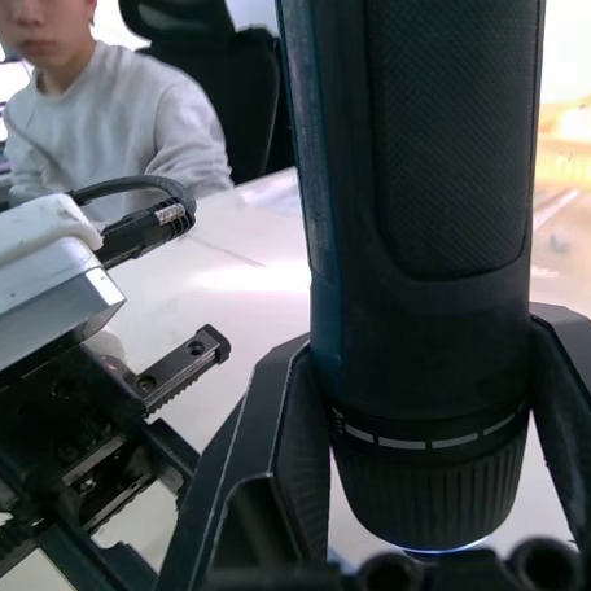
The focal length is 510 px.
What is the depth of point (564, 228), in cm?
51.1
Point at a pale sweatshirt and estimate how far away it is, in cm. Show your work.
Position in the image: (131, 117)
Endpoints: (7, 125), (217, 118)
Span in the image = sqrt((217 - 7)**2 + (125 - 118)**2) = 210 px
Actual span ~ 38.0 cm
Distance from the camera = focal length * actual span / span in the image = 510 * 38.0 / 210 = 92.3 cm
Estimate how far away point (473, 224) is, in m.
0.07
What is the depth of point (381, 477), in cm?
8.5
